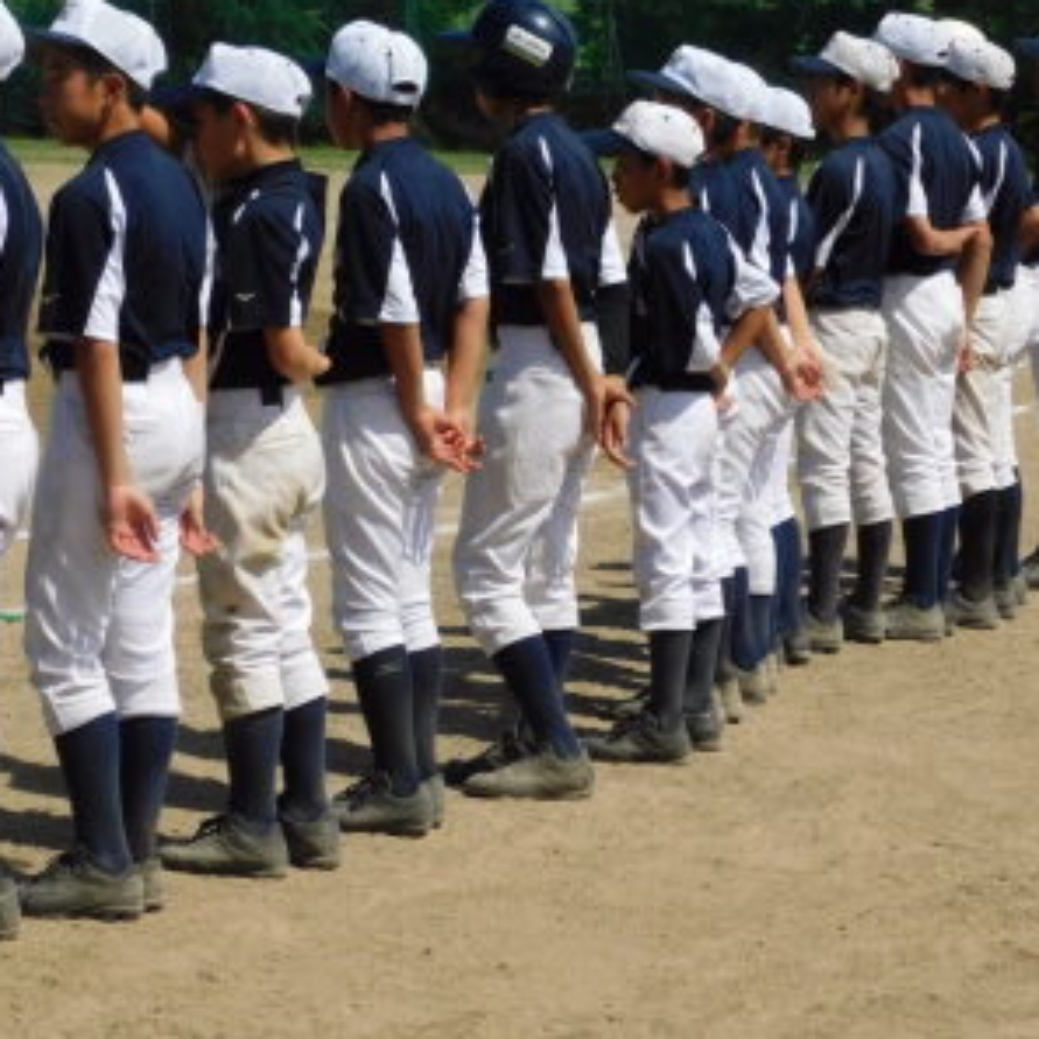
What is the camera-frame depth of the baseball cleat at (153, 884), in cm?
672.3
